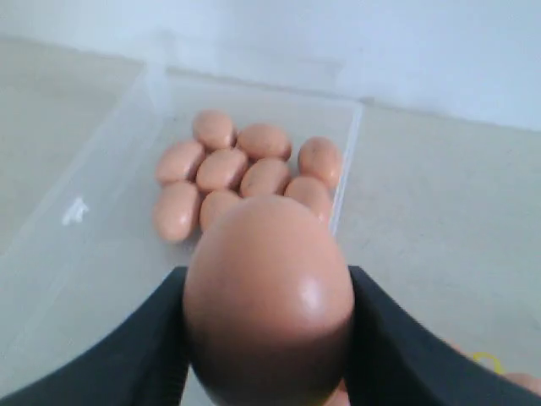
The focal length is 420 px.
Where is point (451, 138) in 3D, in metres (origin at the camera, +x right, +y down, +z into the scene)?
(0.195, -0.051, 0.450)

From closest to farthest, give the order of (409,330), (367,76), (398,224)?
(409,330)
(398,224)
(367,76)

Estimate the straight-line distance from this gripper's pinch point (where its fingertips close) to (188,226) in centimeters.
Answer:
25.1

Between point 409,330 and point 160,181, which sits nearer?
point 409,330

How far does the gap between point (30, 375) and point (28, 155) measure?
257 mm

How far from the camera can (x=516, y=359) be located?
0.991 ft

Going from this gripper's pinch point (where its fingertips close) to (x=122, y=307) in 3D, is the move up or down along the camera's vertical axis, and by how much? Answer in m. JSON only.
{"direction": "down", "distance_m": 0.069}

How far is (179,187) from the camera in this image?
0.37 meters

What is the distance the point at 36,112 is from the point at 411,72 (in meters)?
0.45

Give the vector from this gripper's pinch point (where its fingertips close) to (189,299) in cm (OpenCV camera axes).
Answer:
(-1.8, -0.6, -2.5)

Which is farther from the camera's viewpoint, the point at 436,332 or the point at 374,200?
the point at 374,200

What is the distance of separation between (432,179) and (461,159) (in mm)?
44

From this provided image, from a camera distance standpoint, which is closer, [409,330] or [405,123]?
[409,330]

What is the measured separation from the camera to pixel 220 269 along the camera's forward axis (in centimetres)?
9.0

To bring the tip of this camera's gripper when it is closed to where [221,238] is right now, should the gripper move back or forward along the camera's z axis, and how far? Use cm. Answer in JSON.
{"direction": "back", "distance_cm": 2.4}

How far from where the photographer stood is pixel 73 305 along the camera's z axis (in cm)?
35.5

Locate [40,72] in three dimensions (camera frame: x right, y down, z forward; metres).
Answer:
(-0.319, -0.158, 0.585)

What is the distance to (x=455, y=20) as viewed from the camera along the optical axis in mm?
387

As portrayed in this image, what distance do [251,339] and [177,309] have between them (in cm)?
2.1

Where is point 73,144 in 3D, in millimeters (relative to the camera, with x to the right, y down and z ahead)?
(-225, -48, 483)

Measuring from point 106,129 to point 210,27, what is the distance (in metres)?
0.19

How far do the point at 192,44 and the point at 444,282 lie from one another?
39.5 cm

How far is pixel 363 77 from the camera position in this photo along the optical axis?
46.7 centimetres

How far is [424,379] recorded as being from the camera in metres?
0.07

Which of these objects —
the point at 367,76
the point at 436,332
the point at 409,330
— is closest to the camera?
the point at 409,330

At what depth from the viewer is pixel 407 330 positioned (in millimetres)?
85

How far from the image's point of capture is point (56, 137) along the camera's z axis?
494 millimetres
